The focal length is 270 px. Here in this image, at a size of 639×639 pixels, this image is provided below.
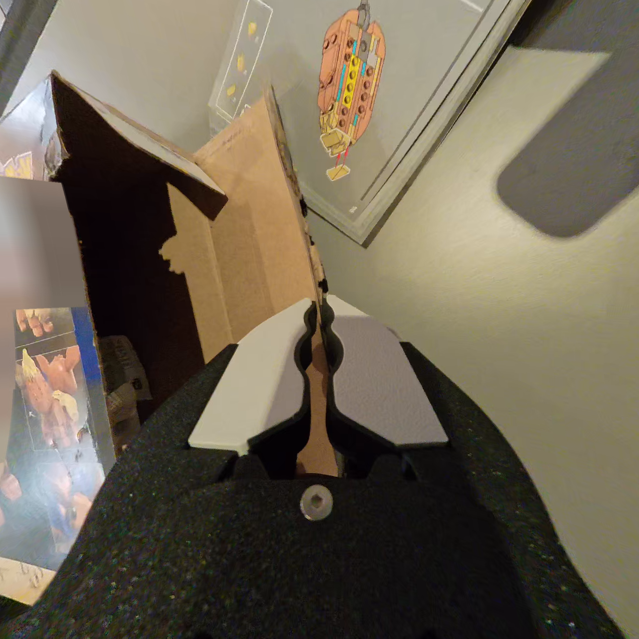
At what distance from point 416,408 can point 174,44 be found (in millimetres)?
265

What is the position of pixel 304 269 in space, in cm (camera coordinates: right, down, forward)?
(-0.8, -2.6, 14.1)

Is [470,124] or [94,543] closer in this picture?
[94,543]

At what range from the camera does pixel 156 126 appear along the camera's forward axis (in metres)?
0.19

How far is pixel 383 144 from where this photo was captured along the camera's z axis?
138 millimetres

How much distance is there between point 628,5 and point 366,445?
0.20 meters

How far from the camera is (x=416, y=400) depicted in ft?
0.24

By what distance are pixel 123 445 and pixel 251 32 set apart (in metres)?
0.27

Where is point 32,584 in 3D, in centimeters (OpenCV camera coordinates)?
(-16.9, 15.7, 15.9)

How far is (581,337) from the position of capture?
0.12 m

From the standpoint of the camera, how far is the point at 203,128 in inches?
7.05

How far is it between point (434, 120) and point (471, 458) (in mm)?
145

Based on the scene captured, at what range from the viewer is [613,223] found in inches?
4.51

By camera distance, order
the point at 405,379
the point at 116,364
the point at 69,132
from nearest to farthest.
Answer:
the point at 405,379, the point at 69,132, the point at 116,364

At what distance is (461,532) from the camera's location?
4.6 centimetres

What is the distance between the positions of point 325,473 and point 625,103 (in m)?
0.23

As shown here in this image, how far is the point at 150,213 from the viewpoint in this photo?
0.656ft

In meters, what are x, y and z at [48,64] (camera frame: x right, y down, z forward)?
(-0.224, -0.212, 0.223)

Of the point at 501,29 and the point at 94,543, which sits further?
the point at 501,29

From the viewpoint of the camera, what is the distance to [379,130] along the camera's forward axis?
0.14m

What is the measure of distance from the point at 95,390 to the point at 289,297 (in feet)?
0.33

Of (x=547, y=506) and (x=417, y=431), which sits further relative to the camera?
(x=547, y=506)

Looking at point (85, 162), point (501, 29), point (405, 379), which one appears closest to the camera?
point (405, 379)
